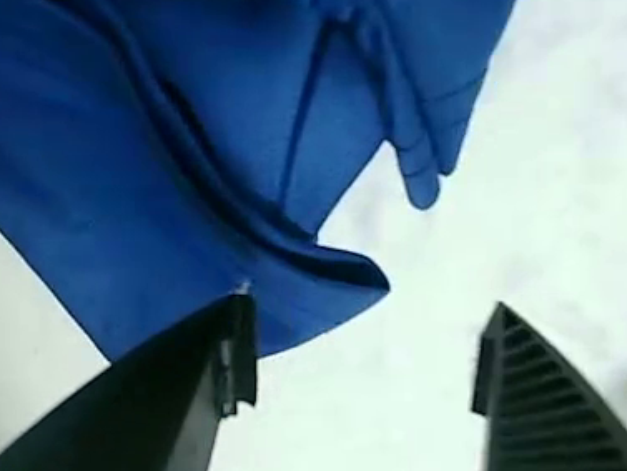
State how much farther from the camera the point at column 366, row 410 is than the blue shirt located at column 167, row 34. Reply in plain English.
Estimated 62 mm.
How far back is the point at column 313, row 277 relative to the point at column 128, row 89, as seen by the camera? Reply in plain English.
23 mm more distance.
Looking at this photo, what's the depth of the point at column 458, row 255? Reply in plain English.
About 167 mm from the camera.
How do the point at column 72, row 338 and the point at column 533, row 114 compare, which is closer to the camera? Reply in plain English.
The closer one is the point at column 533, row 114.
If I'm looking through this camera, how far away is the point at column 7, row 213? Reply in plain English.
167 mm.
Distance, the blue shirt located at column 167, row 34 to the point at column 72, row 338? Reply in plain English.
Around 91 mm, point to point.
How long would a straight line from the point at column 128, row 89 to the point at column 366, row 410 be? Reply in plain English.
That's roughly 105 mm.
